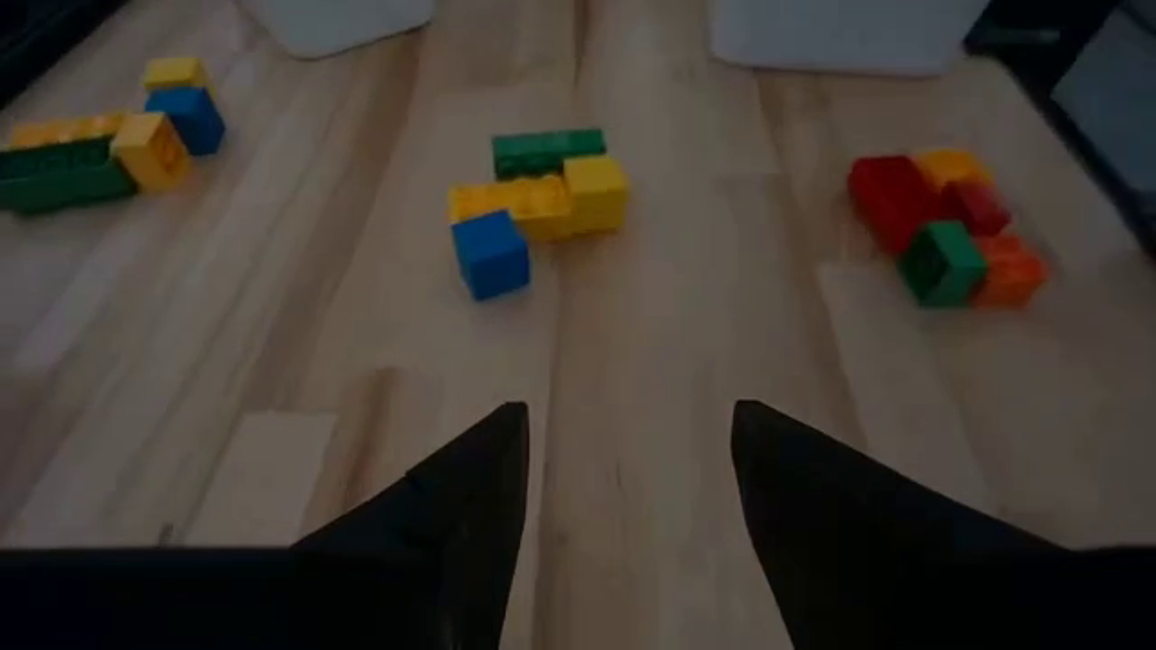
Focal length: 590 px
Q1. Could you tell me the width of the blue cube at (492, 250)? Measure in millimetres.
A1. Around 33 mm.

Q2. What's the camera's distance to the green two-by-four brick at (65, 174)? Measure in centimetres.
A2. Around 32.1 cm.

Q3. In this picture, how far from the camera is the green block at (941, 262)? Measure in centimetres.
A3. Around 28.4 cm.

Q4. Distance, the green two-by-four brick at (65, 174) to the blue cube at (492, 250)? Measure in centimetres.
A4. Around 25.1 cm.

